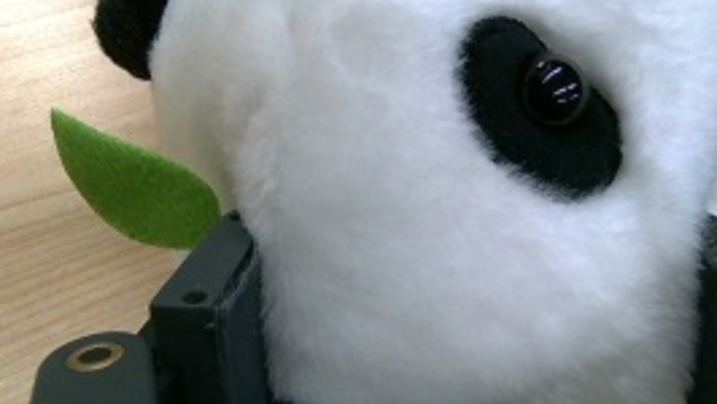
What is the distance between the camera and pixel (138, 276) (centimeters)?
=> 14.7
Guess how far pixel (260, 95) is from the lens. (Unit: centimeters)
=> 9.9
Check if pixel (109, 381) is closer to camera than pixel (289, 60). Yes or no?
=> Yes
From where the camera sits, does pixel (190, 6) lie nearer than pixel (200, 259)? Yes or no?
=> No
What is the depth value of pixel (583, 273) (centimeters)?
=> 8.6
